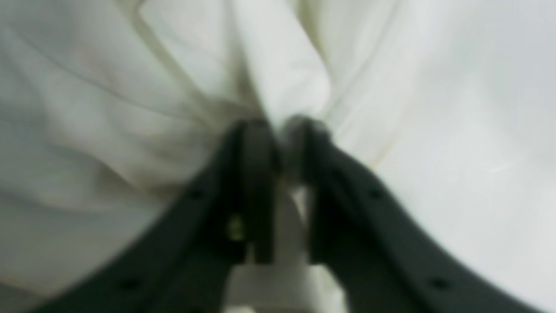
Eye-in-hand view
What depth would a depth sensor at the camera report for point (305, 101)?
Approx. 126mm
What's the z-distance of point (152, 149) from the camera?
Approx. 136mm
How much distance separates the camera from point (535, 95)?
Approx. 133mm
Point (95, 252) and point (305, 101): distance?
Approx. 115mm
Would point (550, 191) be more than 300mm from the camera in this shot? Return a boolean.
False
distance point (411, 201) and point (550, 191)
Approx. 57mm
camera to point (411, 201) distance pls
Approx. 146mm
